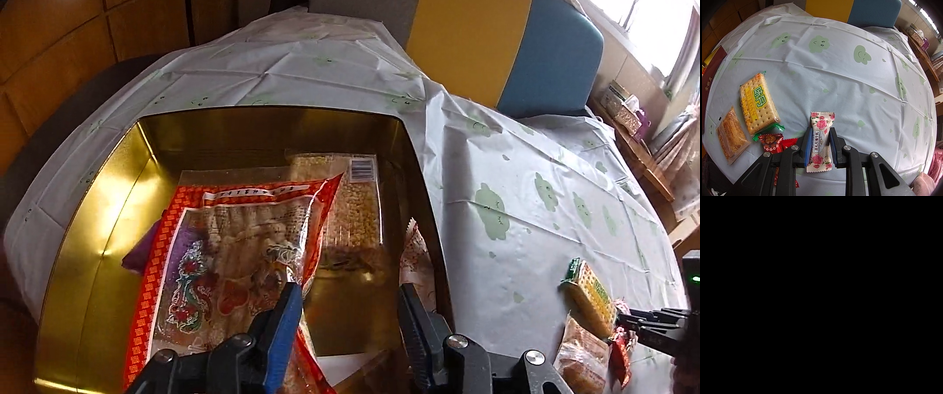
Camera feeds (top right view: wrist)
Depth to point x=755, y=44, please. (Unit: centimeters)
Approx. 16.0 cm
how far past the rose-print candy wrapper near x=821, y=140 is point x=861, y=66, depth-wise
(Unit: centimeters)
Approx. 5.5 cm
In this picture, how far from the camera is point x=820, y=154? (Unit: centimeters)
Approx. 10.1 cm
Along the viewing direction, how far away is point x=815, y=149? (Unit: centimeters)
Approx. 10.3 cm
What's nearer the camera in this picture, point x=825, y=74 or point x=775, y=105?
Point x=775, y=105
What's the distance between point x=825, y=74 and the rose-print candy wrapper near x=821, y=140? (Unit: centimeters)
Approx. 10.4 cm
